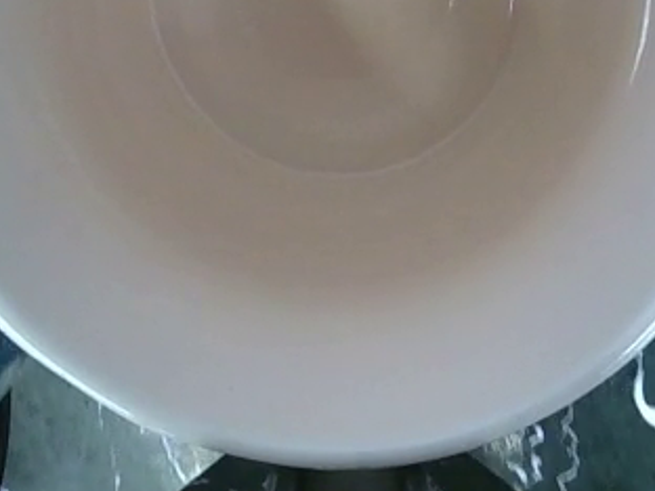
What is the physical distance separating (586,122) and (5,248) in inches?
2.79

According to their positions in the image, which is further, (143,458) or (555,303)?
(143,458)

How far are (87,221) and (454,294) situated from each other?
0.046 meters

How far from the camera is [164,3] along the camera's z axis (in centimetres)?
12.7

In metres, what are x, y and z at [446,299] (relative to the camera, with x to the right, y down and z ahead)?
(0.015, 0.007, 0.104)

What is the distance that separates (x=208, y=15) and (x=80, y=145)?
39 millimetres

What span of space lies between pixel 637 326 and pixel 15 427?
0.199m

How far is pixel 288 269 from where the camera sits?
113 mm

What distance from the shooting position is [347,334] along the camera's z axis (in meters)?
0.102

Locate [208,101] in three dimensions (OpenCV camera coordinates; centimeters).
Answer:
(-1.9, -2.3, 13.4)

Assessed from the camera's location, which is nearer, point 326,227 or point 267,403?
point 267,403

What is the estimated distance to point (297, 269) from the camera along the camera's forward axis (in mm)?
113

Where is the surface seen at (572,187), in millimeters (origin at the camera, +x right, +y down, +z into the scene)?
(31, -7, 103)

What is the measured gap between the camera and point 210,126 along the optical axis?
0.434 ft

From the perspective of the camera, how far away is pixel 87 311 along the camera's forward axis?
9.2 centimetres

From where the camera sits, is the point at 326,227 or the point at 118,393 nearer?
the point at 118,393

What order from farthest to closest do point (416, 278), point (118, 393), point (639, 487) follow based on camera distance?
1. point (639, 487)
2. point (416, 278)
3. point (118, 393)

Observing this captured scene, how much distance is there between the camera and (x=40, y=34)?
101 millimetres

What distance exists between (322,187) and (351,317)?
0.113 feet

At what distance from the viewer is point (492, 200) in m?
0.115

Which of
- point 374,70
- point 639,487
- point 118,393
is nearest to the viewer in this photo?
point 118,393

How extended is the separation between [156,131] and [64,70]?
0.061 feet

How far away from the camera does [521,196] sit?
0.110 metres
